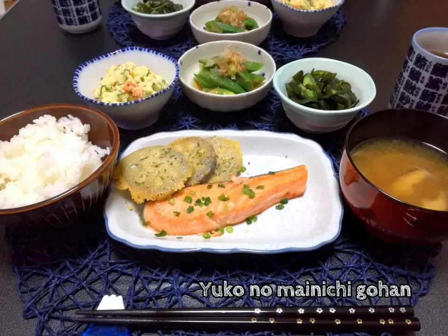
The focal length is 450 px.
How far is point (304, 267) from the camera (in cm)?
34.3
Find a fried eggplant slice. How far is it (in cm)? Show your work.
Position in the image: (152, 172)
Edge pixels: (114, 178), (192, 166)
Apparent size = √((192 - 114)² + (178 - 166)²) = 79 px
True size ≈ 6.5 cm
Distance from the camera = focal length × true size / apparent size = 450 × 6.5 / 79 = 37.0 cm
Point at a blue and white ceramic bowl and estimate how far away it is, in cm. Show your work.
Position in the image: (134, 108)
Edge pixels: (73, 84), (173, 87)
Apparent size = √((173 - 73)² + (87 - 84)²) = 100 px
True size ≈ 9.9 cm
Distance from the camera = focal length × true size / apparent size = 450 × 9.9 / 100 = 44.5 cm
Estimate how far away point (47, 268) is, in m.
0.344
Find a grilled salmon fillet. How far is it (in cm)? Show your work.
Position in the image: (223, 202)
Edge pixels: (145, 222), (306, 180)
Apparent size = √((306 - 145)² + (222 - 180)²) = 166 px
True size ≈ 13.7 cm
Distance from the camera = focal length × true size / apparent size = 450 × 13.7 / 166 = 37.1 cm
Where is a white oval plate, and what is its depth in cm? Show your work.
Position in the image: (270, 225)
Edge pixels: (104, 215), (337, 191)
Apparent size = √((337 - 104)² + (215 - 191)²) = 234 px
True size ≈ 19.4 cm
Distance from the camera = focal length × true size / apparent size = 450 × 19.4 / 234 = 37.3 cm
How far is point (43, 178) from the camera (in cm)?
34.2
